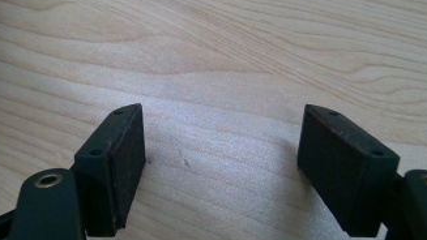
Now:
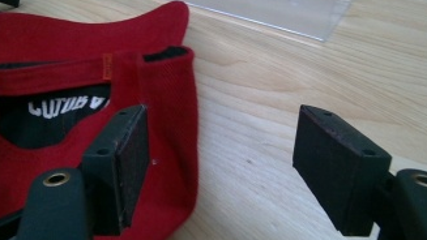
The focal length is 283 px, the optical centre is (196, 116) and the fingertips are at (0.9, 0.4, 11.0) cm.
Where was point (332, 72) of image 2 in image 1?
[190, 9]
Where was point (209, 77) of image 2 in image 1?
[15, 29]
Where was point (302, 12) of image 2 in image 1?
out of view
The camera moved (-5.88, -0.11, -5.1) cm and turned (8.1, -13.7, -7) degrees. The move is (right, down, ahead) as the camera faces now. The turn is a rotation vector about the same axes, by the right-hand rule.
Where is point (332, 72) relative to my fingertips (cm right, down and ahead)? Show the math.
Same point in image 1: (190, 9)
Lens distortion: small
Corrected for the turn = (190, 9) rotated by (-8.1, 13.7, 7) degrees = (268, 55)
Disparity in x = 268 - 332 = -64 px
Pixels from centre = 268 - 196 = 72 px
Depth = (focal length · move right - pixels from centre · move ahead) / disparity = (283 · (-5.88) - 72 · (-5.1)) / (-64) = (-1664.04 - (-367.2)) / (-64) = -1296.84 / (-64) = 20.3 cm
Right of the camera = (x - centre x) · depth / focal length = (332 - 196) · 20.3 / 283 = 9.8 cm
Down from the camera = (y - centre y) · depth / focal length = (72 - 116) · 20.3 / 283 = -3.2 cm
From the fingertips = (right, down, depth) - fingertips = (9.8, -3.2, 20.3) - (0.9, 0.4, 11.0) = (8.9, -3.6, 9.3) cm
Between the fingers? no
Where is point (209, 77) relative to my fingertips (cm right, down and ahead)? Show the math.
Same point in image 1: (15, 29)
Lens distortion: small
Corrected for the turn = (15, 29) rotated by (-8.1, 13.7, 7) degrees = (111, 63)
Disparity in x = 111 - 209 = -98 px
Pixels from centre = 111 - 196 = -85 px
Depth = (focal length · move right - pixels from centre · move ahead) / disparity = (283 · (-5.88) - (-85) · (-5.1)) / (-98) = (-1664.04 - 433.5) / (-98) = -2097.54 / (-98) = 21.4 cm
Right of the camera = (x - centre x) · depth / focal length = (209 - 196) · 21.4 / 283 = 1.0 cm
Down from the camera = (y - centre y) · depth / focal length = (77 - 116) · 21.4 / 283 = -2.9 cm
From the fingertips = (right, down, depth) - fingertips = (1.0, -2.9, 21.4) - (0.9, 0.4, 11.0) = (0.1, -3.3, 10.4) cm
Between the fingers? no
